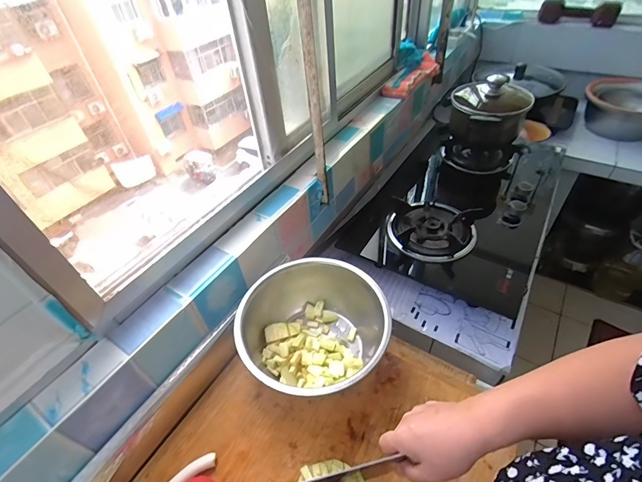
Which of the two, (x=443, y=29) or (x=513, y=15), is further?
(x=513, y=15)

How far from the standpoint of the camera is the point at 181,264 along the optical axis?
0.548 metres

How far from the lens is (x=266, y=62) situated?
575 millimetres

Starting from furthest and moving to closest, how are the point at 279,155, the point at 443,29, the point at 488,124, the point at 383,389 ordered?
the point at 443,29 > the point at 488,124 > the point at 279,155 > the point at 383,389

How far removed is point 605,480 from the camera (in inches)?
8.96

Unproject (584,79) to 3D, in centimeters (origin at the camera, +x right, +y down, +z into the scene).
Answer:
(109.7, -67.0, 142.4)

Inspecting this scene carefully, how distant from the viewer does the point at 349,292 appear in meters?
0.639

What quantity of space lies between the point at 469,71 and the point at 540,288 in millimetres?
1077

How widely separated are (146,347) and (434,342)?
1.848 ft

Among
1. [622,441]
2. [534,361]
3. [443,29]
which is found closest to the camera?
[622,441]

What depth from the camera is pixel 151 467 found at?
1.589 ft

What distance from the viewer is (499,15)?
4.917 ft

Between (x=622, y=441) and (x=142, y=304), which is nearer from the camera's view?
(x=622, y=441)

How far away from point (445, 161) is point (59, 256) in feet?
3.380

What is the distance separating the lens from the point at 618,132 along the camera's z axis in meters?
1.237

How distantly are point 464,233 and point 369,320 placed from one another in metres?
0.358

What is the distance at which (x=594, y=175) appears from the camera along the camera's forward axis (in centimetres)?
121.8

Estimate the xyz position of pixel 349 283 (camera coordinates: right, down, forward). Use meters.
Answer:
(0.051, 0.077, 0.621)

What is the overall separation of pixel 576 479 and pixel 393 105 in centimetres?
94.7

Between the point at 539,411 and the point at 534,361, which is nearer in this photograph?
the point at 539,411

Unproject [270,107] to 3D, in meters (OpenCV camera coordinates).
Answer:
(-0.090, -0.236, 0.606)

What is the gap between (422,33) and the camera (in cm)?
116.9

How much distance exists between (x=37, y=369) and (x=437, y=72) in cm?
124.9
